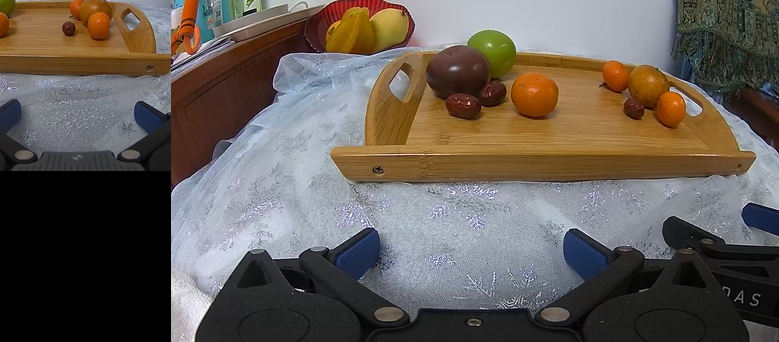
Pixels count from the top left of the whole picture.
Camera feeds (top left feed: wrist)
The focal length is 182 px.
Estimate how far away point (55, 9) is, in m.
0.390
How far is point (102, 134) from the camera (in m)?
0.134
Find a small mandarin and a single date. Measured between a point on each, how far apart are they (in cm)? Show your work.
Small mandarin: pixel (98, 25), depth: about 23.6 cm
Single date: pixel (68, 28), depth: about 25.5 cm
Difference in the image plane: about 4.0 cm
Depth difference = 25.5 - 23.6 = 1.9 cm
Total distance = sqrt(difference in the image plane^2 + depth difference^2) = sqrt(4.0^2 + 1.9^2) = 4.4 cm
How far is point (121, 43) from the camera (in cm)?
24.5
